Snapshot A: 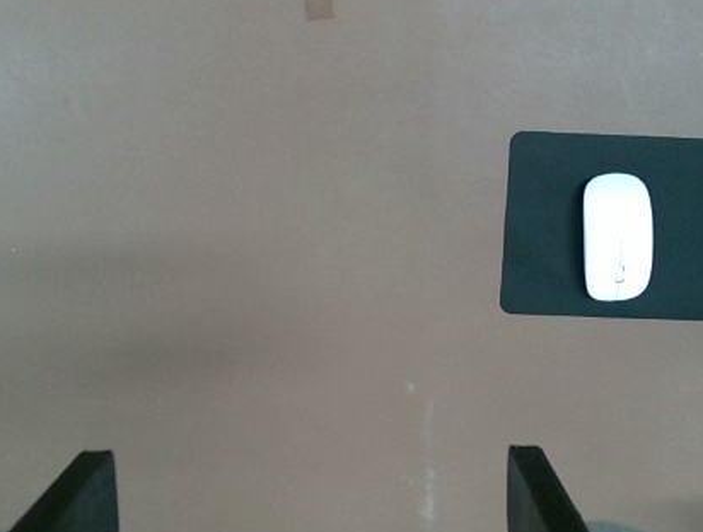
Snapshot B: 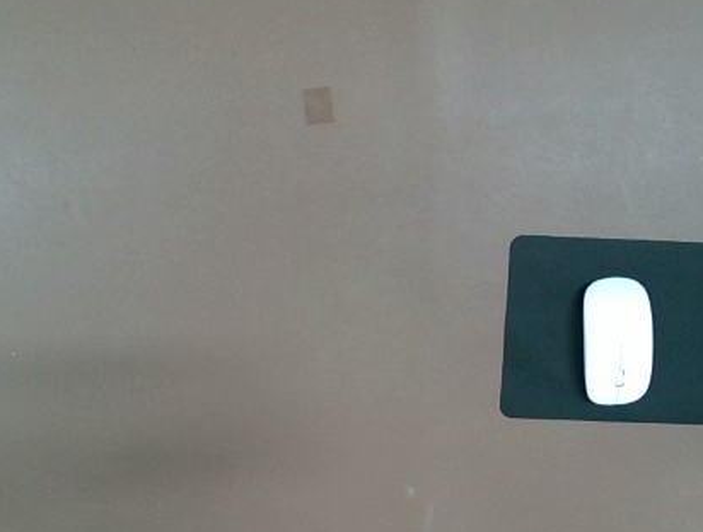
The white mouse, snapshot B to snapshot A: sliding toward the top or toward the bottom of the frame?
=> Toward the top.
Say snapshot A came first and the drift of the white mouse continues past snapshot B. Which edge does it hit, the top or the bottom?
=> The bottom.
